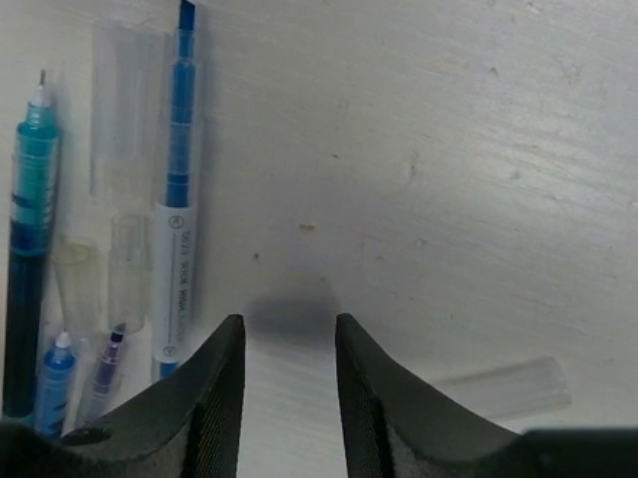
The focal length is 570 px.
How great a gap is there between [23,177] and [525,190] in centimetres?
11.7

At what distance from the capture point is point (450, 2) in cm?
11.4

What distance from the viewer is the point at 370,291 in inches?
5.82

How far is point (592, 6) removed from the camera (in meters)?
0.112

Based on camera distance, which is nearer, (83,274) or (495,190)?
(495,190)

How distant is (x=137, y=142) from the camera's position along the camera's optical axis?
0.436ft

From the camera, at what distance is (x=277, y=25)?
118mm

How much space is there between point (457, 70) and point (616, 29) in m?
0.031

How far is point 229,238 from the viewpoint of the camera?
144 millimetres

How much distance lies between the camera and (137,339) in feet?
0.531

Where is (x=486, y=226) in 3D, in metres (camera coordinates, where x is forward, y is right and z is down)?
(0.136, 0.039, -0.003)

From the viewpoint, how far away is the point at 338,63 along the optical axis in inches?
4.75

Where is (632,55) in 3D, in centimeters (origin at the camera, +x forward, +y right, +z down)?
(11.6, 6.3, -3.7)

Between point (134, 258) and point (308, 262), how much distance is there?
1.81 inches

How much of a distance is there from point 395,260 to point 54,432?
0.122m

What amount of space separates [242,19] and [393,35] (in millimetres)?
31

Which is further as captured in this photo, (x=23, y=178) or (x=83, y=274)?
(x=83, y=274)

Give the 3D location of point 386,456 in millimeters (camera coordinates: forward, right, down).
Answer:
(67, 8, 26)

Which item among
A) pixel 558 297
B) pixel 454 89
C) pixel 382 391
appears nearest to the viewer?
pixel 382 391

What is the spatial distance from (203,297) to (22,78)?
0.226ft

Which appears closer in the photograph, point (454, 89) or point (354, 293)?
point (454, 89)

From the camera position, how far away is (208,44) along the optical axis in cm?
12.1

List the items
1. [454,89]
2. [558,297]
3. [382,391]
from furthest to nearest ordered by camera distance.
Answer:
1. [558,297]
2. [454,89]
3. [382,391]
